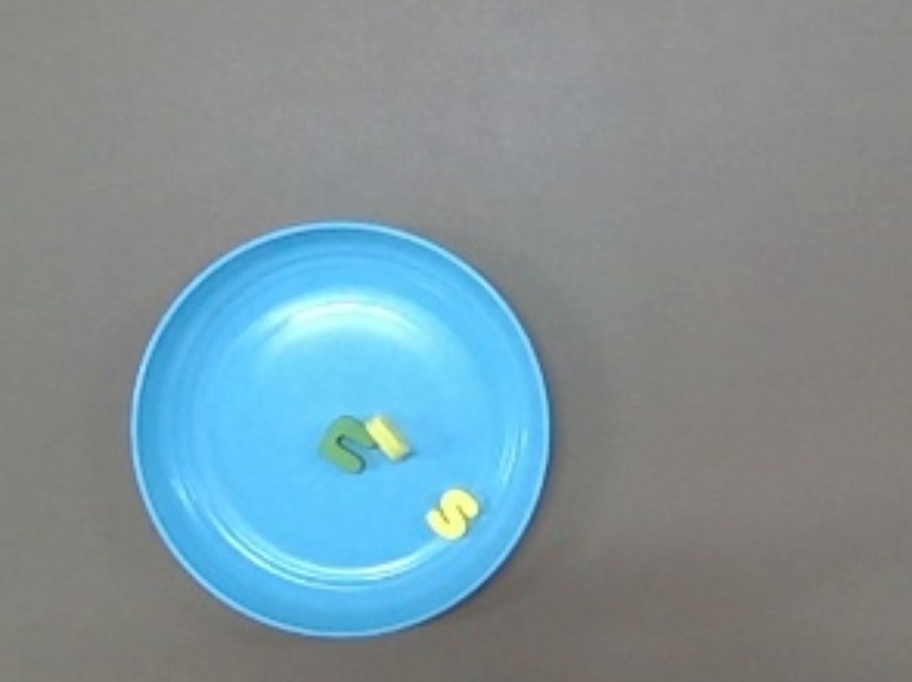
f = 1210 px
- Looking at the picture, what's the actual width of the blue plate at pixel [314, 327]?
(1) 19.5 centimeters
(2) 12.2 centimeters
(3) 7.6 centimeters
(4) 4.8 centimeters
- (1) 19.5 centimeters
